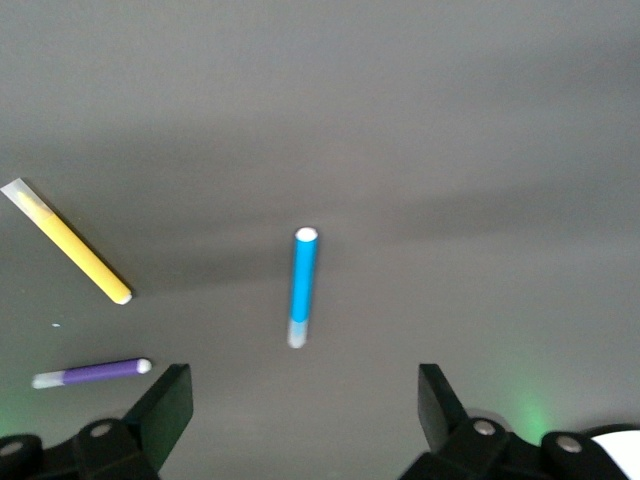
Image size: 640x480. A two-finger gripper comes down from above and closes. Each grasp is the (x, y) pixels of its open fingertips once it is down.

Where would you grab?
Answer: [[72, 352], [99, 387]]

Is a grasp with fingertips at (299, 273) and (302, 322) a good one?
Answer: No

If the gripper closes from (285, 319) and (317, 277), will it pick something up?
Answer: No

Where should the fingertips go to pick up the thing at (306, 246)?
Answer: [[280, 276], [323, 279]]

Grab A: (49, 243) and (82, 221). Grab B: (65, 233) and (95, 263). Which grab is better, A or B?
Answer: A

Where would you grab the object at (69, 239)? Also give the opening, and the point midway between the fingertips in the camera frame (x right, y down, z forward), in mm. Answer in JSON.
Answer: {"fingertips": [[66, 257], [96, 239]], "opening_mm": 37, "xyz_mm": [-204, 6, 325]}

